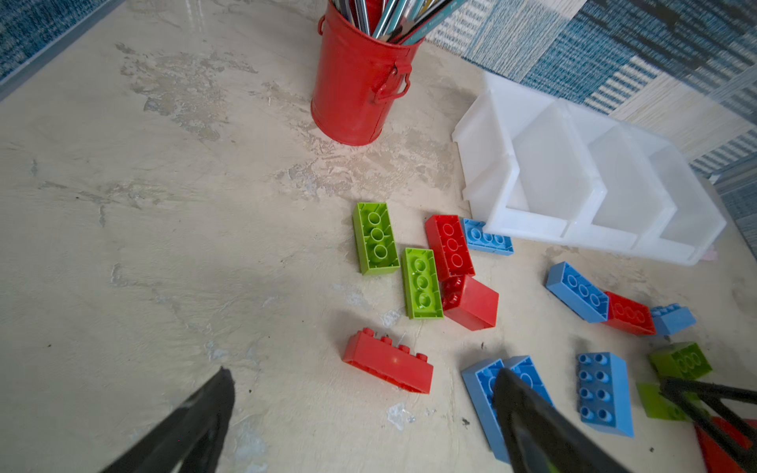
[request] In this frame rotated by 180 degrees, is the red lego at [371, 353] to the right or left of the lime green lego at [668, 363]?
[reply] right
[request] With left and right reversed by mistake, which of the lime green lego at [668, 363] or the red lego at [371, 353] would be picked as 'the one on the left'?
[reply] the lime green lego
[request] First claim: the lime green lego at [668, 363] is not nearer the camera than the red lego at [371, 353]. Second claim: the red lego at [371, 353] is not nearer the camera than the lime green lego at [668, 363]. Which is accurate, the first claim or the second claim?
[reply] the first claim
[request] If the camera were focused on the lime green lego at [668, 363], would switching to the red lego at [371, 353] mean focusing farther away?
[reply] no
